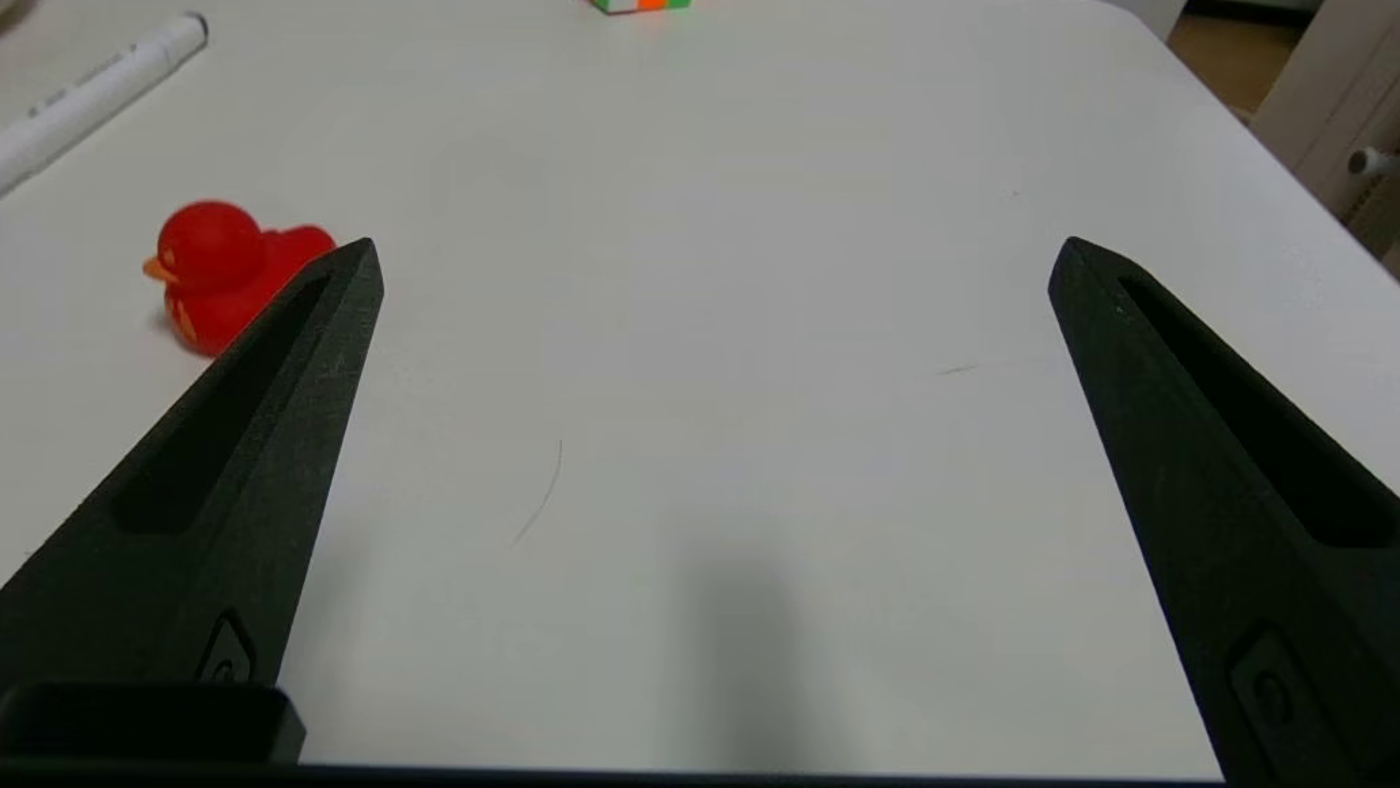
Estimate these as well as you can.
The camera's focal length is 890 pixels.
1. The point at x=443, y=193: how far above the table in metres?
0.000
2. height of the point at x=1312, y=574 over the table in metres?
0.131
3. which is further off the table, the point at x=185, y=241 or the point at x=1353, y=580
point at x=1353, y=580
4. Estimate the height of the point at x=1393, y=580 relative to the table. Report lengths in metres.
0.132
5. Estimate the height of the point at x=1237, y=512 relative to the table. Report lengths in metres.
0.127
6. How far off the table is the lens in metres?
0.188
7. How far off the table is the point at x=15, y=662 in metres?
0.122
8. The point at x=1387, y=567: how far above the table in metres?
0.132
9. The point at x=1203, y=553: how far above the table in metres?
0.119
